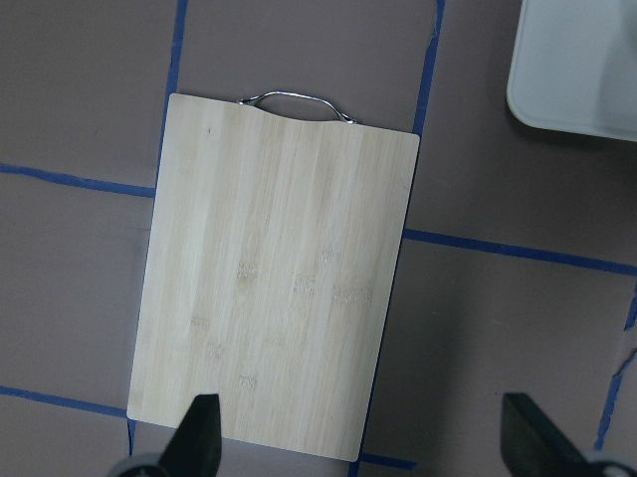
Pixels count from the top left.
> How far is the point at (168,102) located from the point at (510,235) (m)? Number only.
0.355
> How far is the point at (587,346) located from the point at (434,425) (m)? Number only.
0.170
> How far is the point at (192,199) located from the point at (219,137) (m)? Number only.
0.066
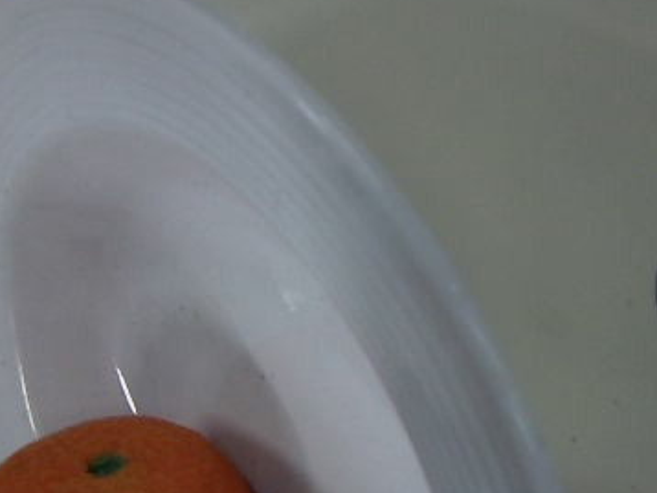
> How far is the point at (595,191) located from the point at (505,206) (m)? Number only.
0.020
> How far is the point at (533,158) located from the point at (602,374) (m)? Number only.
0.046
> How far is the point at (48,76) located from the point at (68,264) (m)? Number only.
0.064
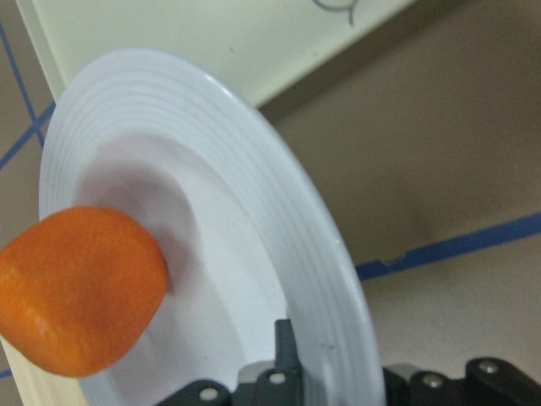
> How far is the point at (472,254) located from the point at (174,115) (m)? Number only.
0.166
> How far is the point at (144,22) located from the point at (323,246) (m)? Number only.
0.269
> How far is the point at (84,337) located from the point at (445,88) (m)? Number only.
0.203
